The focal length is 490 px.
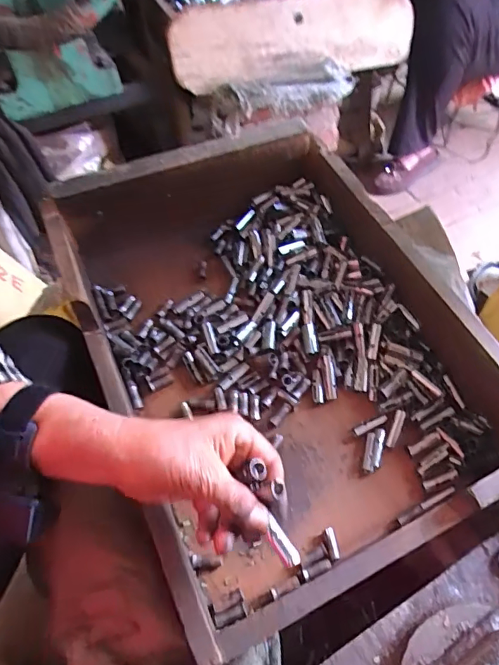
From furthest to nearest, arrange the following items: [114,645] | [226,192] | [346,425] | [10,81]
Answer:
[10,81] > [226,192] > [346,425] > [114,645]

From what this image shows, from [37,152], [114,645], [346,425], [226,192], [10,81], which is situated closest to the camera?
[114,645]

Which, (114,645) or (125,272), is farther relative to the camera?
(125,272)

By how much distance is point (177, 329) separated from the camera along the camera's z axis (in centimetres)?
53.7

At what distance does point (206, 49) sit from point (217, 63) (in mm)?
33

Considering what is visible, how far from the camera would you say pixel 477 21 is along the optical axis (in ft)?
3.382

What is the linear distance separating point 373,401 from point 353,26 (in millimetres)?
821

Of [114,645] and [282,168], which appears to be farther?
[282,168]

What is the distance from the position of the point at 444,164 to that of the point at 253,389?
111.8 centimetres

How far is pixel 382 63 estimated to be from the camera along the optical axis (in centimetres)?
99.5

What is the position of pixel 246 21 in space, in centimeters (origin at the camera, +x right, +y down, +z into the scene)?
(-0.3, -58.5, 90.0)

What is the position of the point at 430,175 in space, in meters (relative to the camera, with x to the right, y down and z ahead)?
(0.495, -0.431, 1.280)

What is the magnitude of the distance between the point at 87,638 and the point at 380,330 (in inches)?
14.41

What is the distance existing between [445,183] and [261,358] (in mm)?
1025

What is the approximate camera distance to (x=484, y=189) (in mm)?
1284

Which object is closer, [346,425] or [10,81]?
[346,425]

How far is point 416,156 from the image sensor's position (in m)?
1.275

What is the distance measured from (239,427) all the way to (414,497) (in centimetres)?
19.8

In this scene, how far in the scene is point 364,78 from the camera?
114.2cm

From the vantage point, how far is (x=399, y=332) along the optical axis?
499 millimetres

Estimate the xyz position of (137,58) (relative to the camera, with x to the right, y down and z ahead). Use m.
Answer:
(-0.213, -0.527, 0.942)

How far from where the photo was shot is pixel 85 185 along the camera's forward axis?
513 mm

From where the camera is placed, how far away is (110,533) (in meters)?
0.443
